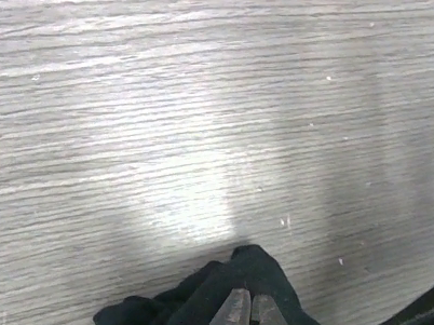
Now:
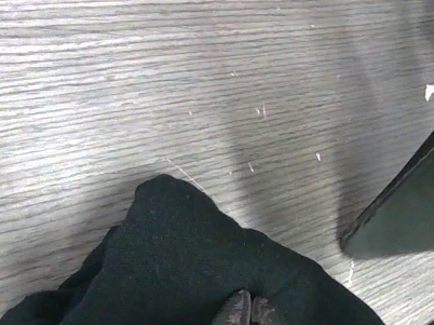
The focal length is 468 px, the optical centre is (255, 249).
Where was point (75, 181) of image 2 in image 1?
[105, 292]
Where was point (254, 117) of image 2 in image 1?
[278, 227]
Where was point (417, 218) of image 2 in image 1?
out of view
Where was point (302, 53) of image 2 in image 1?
[332, 164]
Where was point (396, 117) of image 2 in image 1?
[428, 218]
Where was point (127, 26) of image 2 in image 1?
[163, 154]
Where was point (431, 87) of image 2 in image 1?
out of view
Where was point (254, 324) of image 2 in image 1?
on the gripper
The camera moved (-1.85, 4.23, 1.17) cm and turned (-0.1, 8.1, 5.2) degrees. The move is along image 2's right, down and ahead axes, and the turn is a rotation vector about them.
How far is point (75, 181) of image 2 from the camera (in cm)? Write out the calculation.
In image 1: (105, 292)
Lens distortion: small
Corrected for the turn = (105, 292) rotated by (0.1, -8.1, -5.2) degrees = (33, 311)
Parallax in y = 311 − 181 = 130 px
Pixels from centre = 311 − 249 = 62 px
Depth = (focal length × move down − pixels from centre × move ahead) ÷ parallax = (468 × 4.23 − 62 × 1.17) ÷ 130 = (1979.64 − 72.54) ÷ 130 = 1907.1 ÷ 130 = 14.7 cm
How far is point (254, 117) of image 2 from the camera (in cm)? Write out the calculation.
In image 1: (278, 227)
Lens distortion: small
Corrected for the turn = (278, 227) rotated by (0.1, -8.1, -5.2) degrees = (210, 227)
Parallax in y = 227 − 117 = 110 px
Pixels from centre = 227 − 249 = -22 px
Depth = (focal length × move down − pixels from centre × move ahead) ÷ parallax = (468 × 4.23 − (-22) × 1.17) ÷ 110 = (1979.64 − (-25.74)) ÷ 110 = 2005.38 ÷ 110 = 18.2 cm
